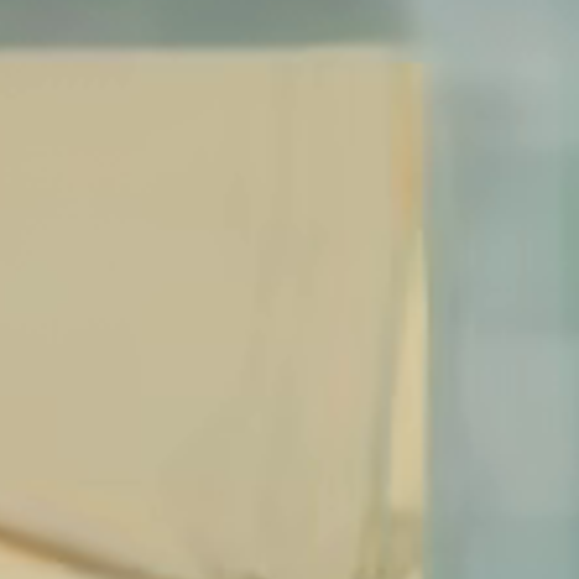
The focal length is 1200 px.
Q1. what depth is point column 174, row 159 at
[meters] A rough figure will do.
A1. The range from the camera to point column 174, row 159 is 0.25 meters.

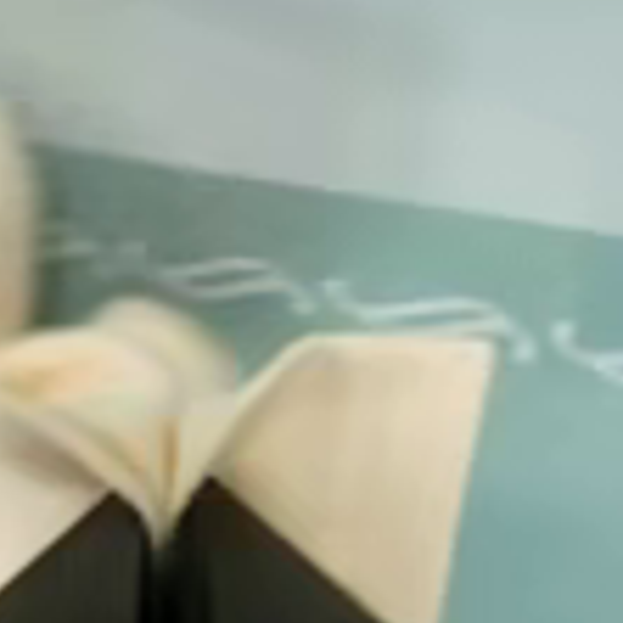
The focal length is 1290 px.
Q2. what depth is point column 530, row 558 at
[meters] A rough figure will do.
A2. The range from the camera to point column 530, row 558 is 0.23 meters.

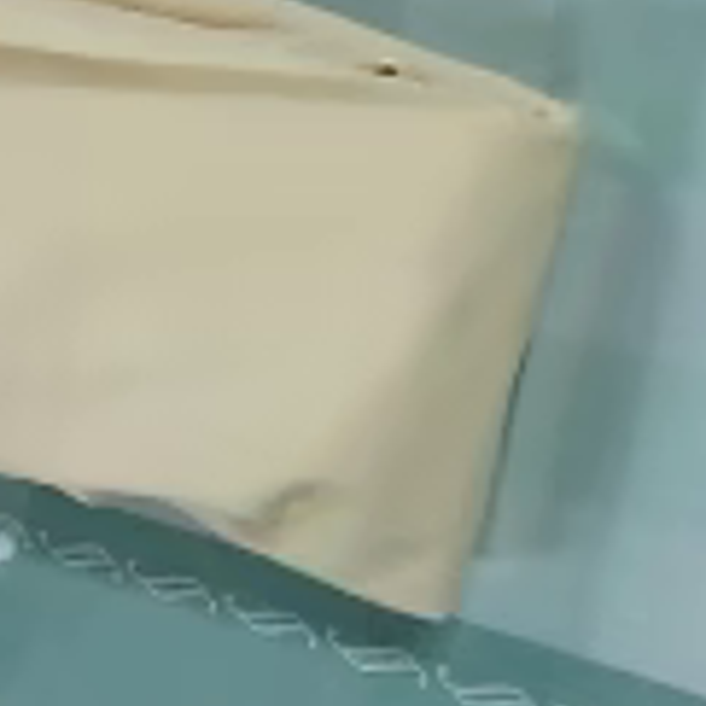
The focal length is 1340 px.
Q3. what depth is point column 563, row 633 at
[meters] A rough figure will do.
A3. The range from the camera to point column 563, row 633 is 0.34 meters.

